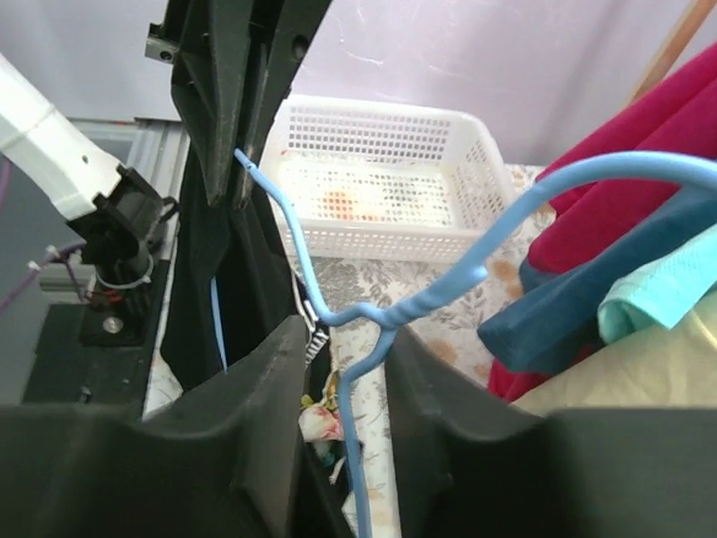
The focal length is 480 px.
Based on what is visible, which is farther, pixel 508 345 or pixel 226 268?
pixel 508 345

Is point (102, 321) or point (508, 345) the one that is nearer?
point (508, 345)

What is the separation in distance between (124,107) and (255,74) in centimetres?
64.4

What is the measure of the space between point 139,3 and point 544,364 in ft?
2.202

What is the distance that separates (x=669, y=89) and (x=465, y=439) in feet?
1.065

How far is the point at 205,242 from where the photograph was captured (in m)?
0.235

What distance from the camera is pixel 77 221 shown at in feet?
1.565

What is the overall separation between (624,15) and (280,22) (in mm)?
708

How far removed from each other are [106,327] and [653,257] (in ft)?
1.737

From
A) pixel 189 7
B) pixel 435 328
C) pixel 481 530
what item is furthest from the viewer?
pixel 435 328

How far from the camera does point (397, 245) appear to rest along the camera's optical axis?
63.0 cm

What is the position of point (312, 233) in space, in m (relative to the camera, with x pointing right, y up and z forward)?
(-0.057, 0.043, 0.592)

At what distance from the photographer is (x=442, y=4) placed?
2.218 feet

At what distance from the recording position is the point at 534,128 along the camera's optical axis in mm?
858

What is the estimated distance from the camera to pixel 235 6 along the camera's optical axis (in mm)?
201

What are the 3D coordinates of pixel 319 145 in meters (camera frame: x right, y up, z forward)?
(-0.062, 0.196, 0.765)

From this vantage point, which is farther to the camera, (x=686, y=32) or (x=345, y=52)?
(x=345, y=52)

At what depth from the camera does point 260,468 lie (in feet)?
0.230

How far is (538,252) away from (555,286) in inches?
3.07

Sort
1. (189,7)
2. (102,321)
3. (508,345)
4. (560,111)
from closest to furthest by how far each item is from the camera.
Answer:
1. (189,7)
2. (508,345)
3. (102,321)
4. (560,111)

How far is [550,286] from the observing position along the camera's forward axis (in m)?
0.319

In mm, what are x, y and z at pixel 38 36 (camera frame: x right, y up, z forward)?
(-449, 327, 658)

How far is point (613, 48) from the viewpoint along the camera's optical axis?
75.0 cm
